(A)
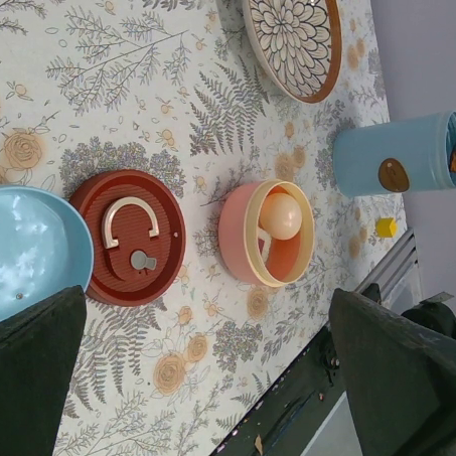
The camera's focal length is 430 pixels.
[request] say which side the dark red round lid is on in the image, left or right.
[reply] left
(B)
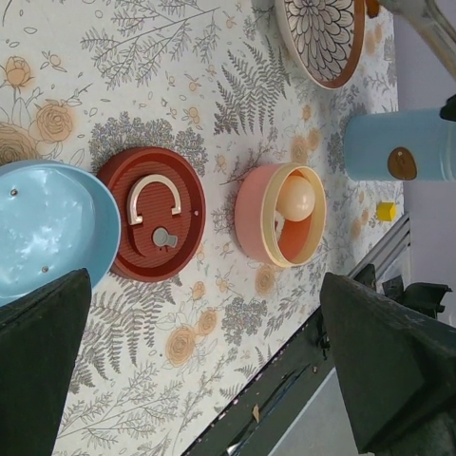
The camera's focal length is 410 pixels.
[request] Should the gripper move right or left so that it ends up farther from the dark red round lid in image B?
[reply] right
